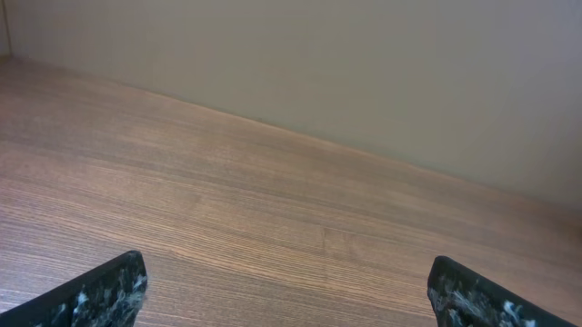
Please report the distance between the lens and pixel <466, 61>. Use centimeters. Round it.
Depth: 56 centimeters.
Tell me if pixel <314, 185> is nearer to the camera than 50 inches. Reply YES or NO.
YES
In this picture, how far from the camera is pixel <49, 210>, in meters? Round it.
Around 0.30 meters.
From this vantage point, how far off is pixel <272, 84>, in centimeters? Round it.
I'd say 60 centimeters.
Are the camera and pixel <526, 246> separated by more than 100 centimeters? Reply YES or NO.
NO
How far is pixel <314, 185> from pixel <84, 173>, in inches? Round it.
About 12 inches apart.
